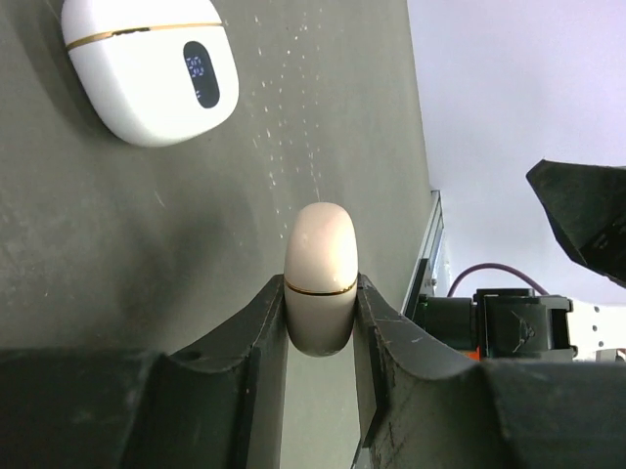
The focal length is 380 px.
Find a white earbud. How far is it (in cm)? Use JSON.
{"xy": [323, 258], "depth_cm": 11.3}
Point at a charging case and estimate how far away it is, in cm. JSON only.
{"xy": [153, 61], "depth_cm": 9.9}
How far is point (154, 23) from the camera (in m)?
0.100
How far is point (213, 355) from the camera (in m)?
0.074
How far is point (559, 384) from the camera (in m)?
0.032
